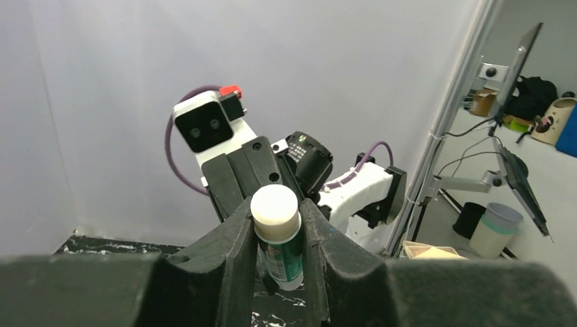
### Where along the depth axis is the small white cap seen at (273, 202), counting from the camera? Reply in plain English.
From the viewpoint of this photo, the small white cap seen at (273, 202) is 4.3 inches away.

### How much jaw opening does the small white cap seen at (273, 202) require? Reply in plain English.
The small white cap seen at (273, 202) has a width of 0.7 inches.

